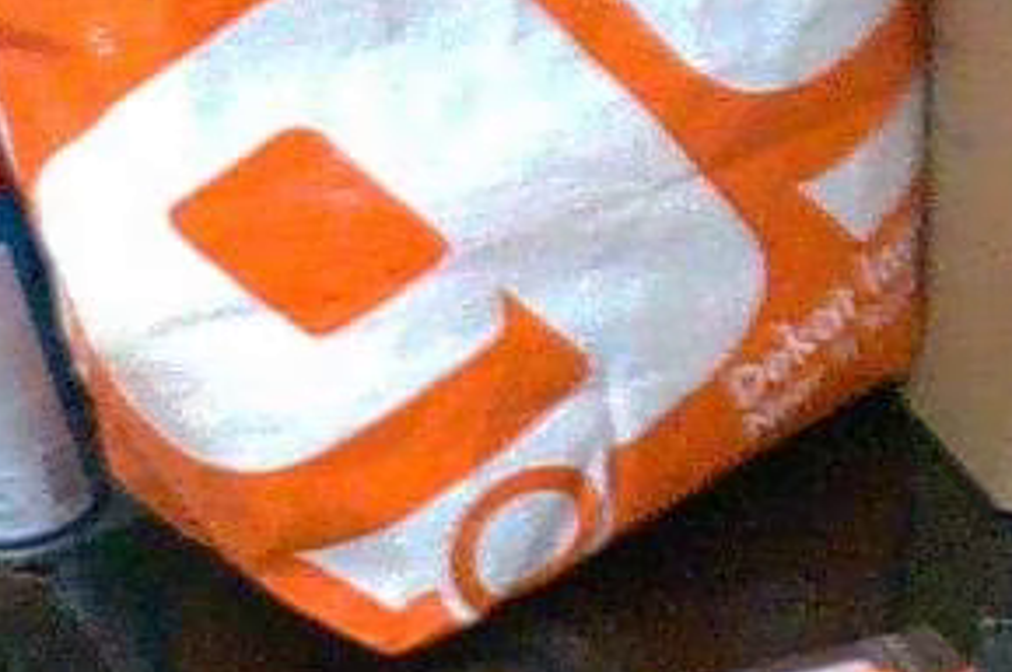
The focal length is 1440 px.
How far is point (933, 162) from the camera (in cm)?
46.2
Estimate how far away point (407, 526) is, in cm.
43.4
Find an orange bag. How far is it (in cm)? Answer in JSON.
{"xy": [449, 61], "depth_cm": 37.3}
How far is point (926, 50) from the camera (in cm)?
44.8
